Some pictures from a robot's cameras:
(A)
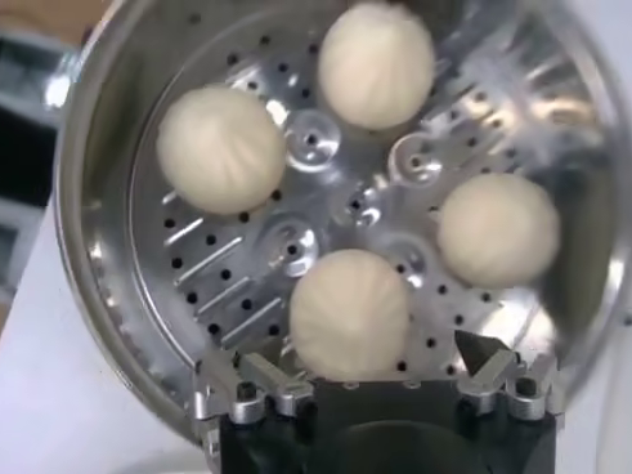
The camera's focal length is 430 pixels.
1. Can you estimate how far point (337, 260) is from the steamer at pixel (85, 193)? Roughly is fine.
13 cm
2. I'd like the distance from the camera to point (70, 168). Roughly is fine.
21 cm
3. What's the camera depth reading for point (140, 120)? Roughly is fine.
26 cm
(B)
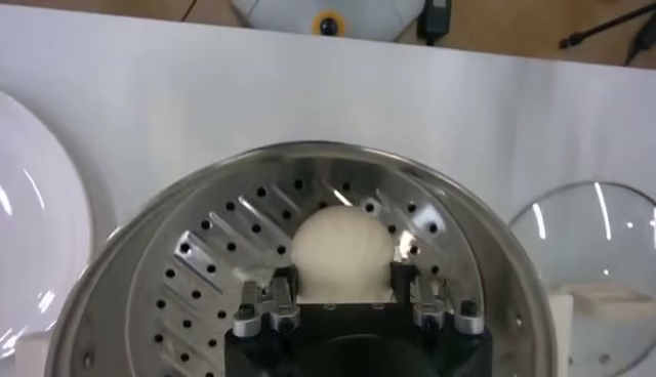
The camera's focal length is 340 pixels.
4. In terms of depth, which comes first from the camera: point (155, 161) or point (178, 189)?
Point (178, 189)
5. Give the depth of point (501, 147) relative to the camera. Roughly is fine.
41 cm
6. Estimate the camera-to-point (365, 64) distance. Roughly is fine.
39 cm
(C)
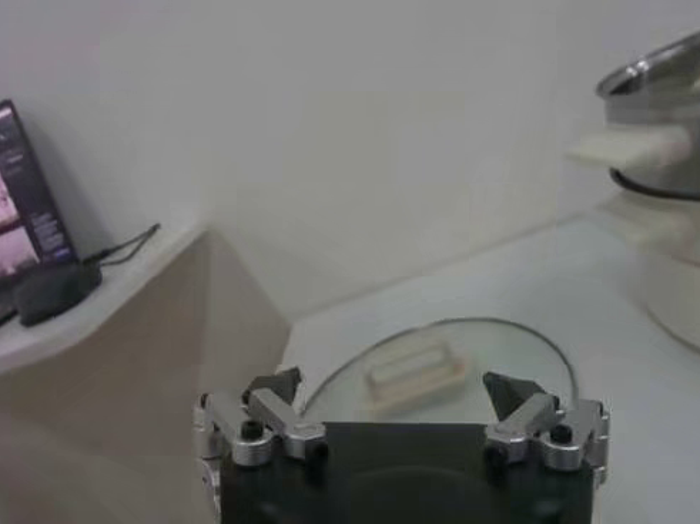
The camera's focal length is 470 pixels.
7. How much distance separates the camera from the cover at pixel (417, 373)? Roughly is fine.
43 cm
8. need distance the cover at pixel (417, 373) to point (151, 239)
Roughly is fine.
44 cm
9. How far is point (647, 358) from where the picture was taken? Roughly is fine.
39 cm
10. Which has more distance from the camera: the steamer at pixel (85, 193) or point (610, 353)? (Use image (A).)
Point (610, 353)
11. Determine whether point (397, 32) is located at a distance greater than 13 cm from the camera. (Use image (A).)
Yes
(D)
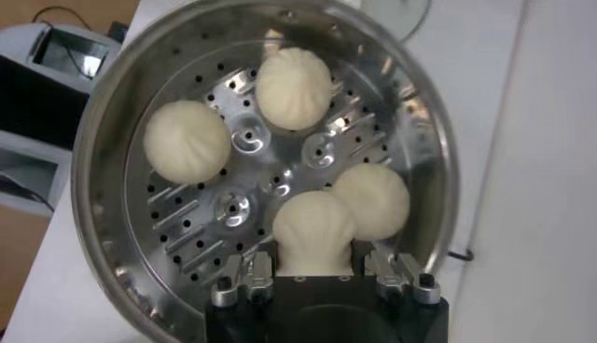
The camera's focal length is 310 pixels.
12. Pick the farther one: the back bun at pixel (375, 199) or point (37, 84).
Point (37, 84)
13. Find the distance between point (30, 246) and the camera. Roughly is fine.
105 cm
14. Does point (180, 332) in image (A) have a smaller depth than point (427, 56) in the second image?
Yes
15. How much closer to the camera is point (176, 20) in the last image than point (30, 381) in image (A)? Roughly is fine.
16 cm
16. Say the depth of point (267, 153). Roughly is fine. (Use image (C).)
68 cm
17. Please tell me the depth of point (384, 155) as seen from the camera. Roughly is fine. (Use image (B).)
18 cm
